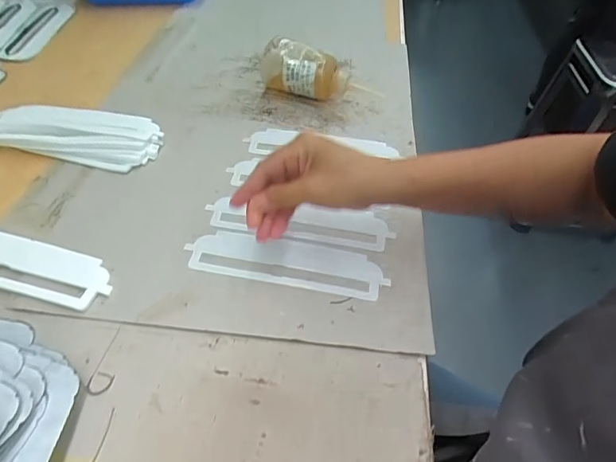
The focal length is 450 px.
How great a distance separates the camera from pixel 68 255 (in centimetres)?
41.0

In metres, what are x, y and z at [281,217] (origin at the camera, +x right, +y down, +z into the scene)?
(-0.023, -0.011, 0.386)

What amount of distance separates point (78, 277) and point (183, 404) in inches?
6.02

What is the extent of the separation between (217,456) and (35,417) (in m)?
0.125

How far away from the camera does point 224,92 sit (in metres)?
0.603

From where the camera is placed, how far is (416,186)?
0.381 metres

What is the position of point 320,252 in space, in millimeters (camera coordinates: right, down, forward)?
(12, 20, 432)

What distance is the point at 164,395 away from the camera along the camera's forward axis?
1.109 ft

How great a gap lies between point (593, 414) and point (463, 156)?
0.217m

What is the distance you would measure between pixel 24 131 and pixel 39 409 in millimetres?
330

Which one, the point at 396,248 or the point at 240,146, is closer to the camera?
the point at 396,248

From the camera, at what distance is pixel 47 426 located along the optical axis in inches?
11.76

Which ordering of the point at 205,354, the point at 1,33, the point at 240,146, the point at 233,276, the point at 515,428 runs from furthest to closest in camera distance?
the point at 1,33, the point at 240,146, the point at 233,276, the point at 205,354, the point at 515,428

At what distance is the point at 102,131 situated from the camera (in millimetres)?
507

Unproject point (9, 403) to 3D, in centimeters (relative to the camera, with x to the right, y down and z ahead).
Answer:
(-19.4, 11.2, 29.0)

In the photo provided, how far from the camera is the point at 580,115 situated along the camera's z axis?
1.110m

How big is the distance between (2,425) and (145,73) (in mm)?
467

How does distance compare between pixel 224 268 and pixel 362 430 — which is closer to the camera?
pixel 362 430

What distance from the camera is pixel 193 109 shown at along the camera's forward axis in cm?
58.7

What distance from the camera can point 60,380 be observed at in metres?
0.323

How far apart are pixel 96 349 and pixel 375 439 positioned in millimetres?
229

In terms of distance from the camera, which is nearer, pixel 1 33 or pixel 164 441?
pixel 164 441

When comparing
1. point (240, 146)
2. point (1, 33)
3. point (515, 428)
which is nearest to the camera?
point (515, 428)
